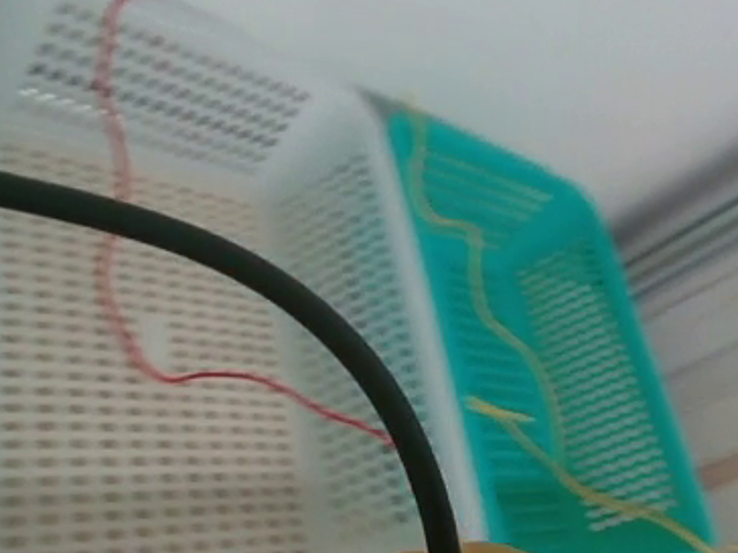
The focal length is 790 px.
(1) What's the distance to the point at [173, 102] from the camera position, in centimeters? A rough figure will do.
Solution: 52
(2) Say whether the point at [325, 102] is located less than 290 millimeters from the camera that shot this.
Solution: Nope
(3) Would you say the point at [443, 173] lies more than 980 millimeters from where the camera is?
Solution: Nope
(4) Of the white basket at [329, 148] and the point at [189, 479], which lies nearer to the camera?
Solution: point at [189, 479]
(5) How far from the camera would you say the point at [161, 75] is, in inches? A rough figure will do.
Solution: 20
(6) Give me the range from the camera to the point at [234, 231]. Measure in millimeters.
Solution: 561
